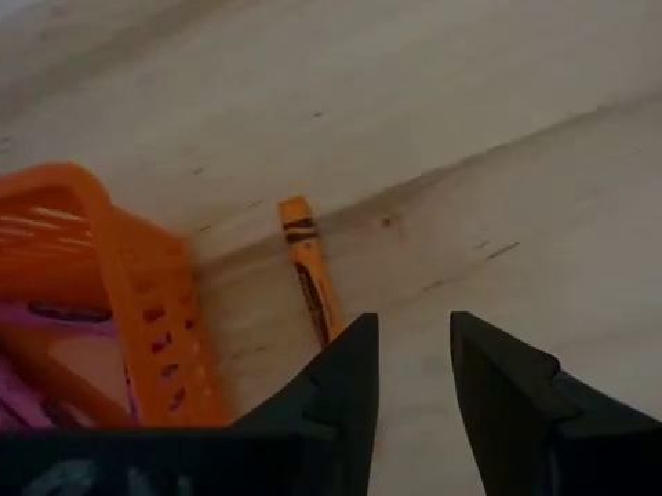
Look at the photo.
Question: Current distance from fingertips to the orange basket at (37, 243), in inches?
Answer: 3.9 inches.

